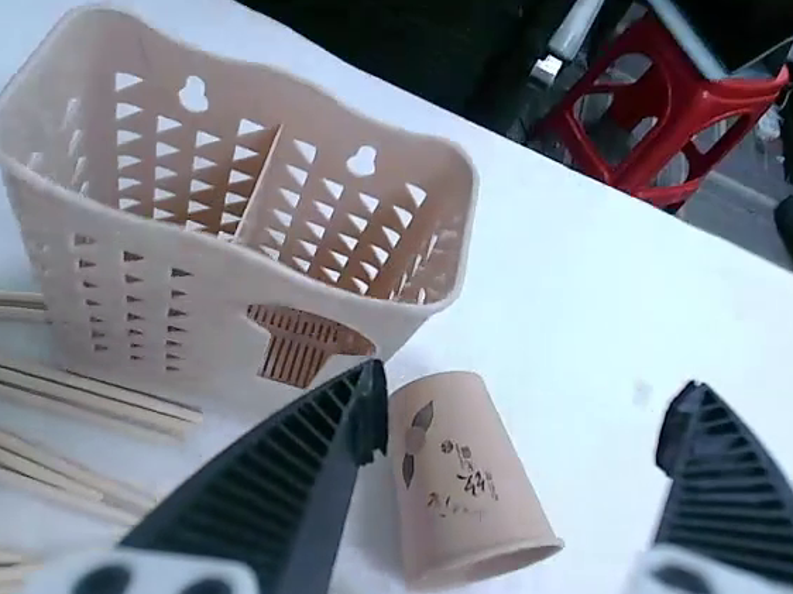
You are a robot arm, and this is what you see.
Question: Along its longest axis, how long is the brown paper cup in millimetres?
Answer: 103 millimetres

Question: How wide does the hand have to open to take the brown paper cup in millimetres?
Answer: 58 millimetres

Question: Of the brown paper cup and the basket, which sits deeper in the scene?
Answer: the basket

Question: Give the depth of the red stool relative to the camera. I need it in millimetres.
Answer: 1184 millimetres

